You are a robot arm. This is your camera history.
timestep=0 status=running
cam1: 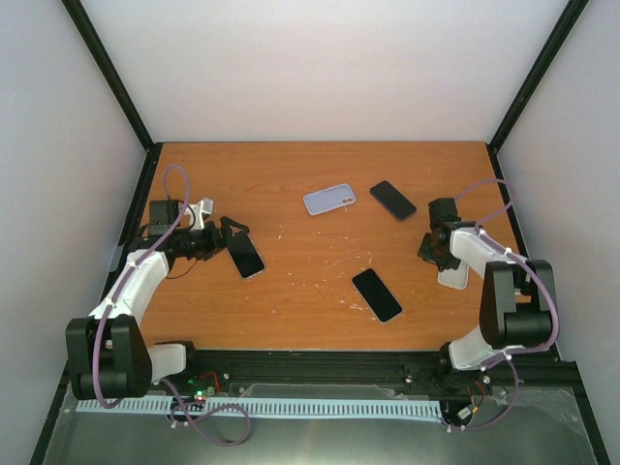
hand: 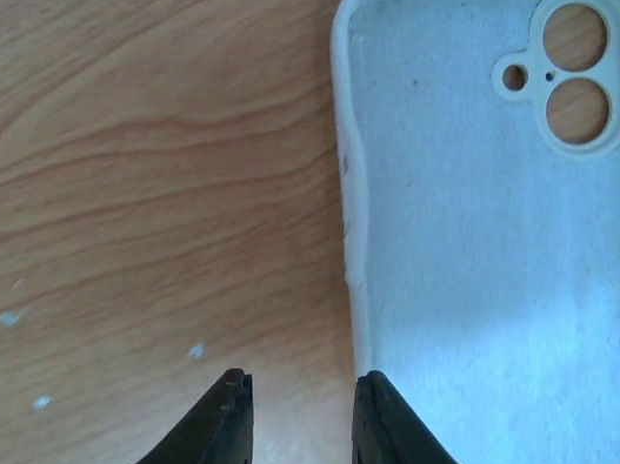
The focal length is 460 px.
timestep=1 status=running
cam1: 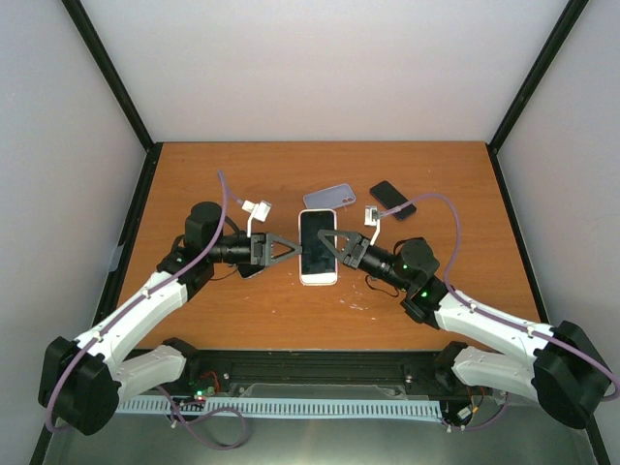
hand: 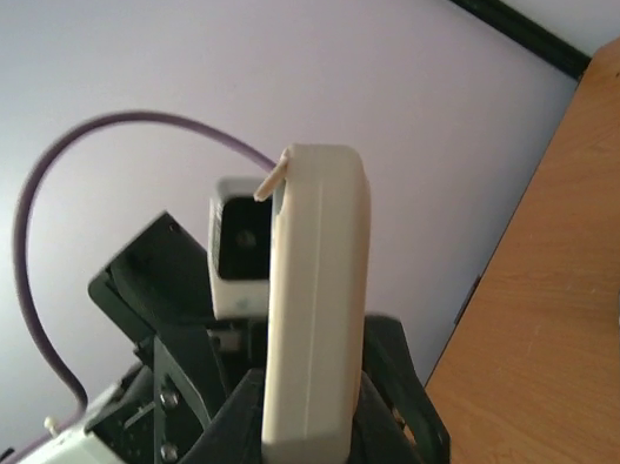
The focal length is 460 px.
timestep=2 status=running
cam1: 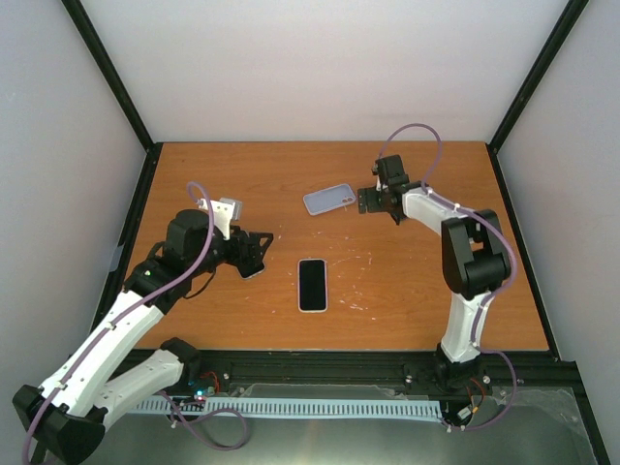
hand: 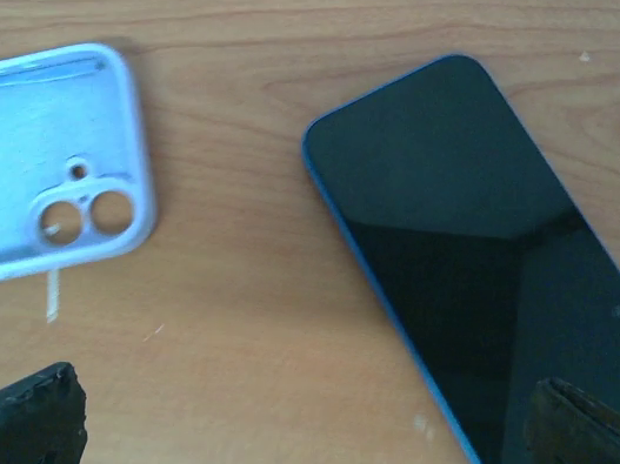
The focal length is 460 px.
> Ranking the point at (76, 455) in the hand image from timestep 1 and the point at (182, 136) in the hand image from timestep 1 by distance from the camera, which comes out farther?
The point at (182, 136) in the hand image from timestep 1.
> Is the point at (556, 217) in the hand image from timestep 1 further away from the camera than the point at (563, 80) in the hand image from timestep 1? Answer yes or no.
No.
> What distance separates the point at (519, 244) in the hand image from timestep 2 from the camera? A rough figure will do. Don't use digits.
One hundred fifty millimetres.
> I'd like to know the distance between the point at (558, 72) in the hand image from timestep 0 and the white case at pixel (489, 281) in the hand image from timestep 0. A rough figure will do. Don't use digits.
Fifty-five millimetres.
